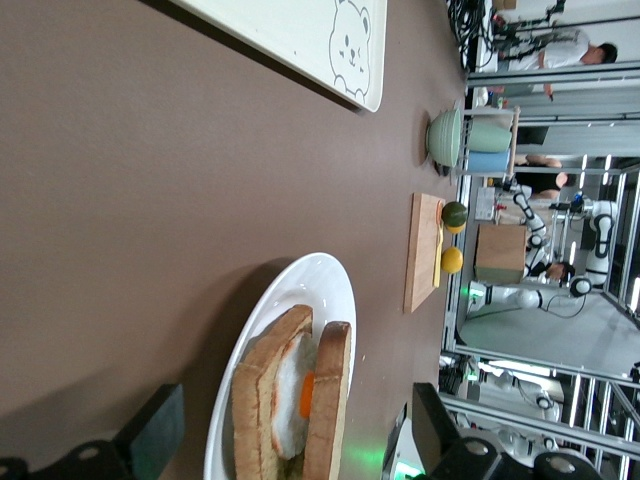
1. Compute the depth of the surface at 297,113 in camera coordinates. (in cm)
31.7
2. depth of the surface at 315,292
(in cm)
33.8
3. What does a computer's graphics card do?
It processes and renders images for display on a screen.
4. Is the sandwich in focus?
Yes, the sandwich looks reasonably sharp and clear.
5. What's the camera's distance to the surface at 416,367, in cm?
99.5
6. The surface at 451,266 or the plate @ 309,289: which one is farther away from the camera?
surface at 451,266
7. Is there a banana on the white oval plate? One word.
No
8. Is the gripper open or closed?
Wide open
